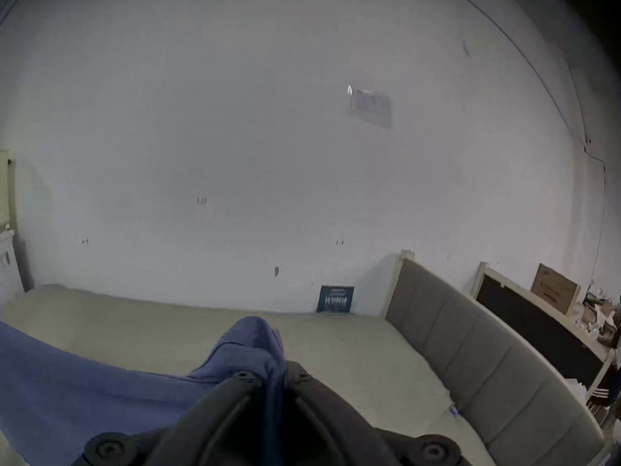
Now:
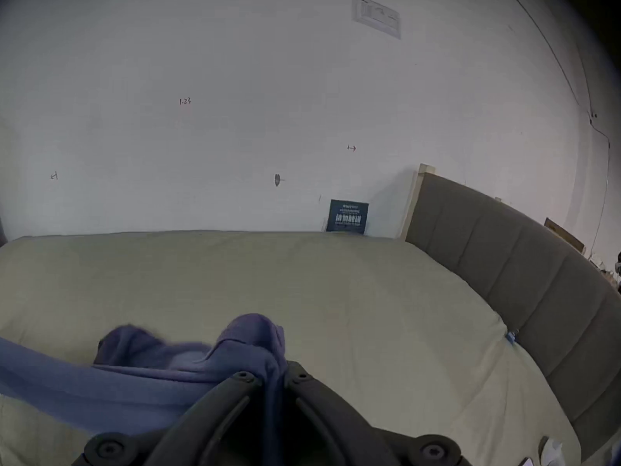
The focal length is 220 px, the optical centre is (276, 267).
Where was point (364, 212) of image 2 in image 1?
[350, 294]
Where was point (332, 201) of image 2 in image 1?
[323, 287]
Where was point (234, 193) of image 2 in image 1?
[241, 280]
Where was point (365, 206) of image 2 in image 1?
[351, 289]
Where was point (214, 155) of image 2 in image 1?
[225, 250]
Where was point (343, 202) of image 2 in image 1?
[331, 287]
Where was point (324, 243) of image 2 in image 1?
[312, 325]
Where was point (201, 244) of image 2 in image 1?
[215, 325]
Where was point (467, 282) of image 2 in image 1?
[428, 359]
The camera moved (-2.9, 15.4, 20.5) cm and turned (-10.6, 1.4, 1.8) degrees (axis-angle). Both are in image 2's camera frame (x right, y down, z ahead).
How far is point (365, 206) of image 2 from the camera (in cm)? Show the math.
In image 1: (351, 289)
Lens distortion: too large to triangulate
Estimated depth ~ 85.7 cm
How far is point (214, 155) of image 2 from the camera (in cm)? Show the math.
In image 1: (225, 250)
Lens distortion: too large to triangulate
Estimated depth ~ 68.2 cm
